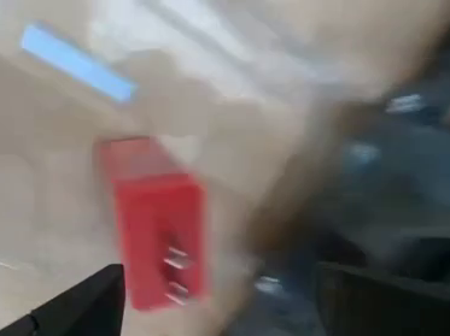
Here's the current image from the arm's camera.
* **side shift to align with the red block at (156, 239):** Left 2 cm
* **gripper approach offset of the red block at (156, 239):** 2 cm
